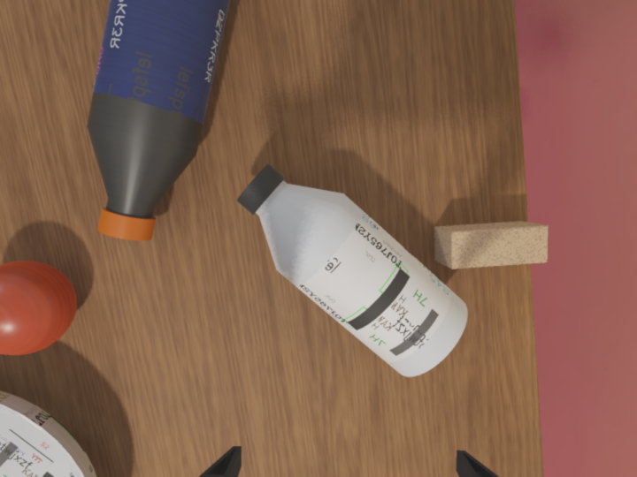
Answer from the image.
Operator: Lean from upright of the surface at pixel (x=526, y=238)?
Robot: 90 deg
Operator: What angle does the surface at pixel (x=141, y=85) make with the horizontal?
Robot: 7 deg
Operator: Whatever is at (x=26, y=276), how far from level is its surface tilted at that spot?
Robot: 64 deg
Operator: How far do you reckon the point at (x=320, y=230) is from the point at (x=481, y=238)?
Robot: 4.3 inches
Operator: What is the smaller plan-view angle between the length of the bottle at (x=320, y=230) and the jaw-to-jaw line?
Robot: 41 deg
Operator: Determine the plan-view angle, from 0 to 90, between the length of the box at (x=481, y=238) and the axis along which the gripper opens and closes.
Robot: 4 deg
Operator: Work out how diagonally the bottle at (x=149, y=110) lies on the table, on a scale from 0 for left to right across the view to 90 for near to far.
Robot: 76 deg
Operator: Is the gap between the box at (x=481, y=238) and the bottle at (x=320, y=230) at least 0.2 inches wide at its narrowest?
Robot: yep
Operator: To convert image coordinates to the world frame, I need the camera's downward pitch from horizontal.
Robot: 82 deg
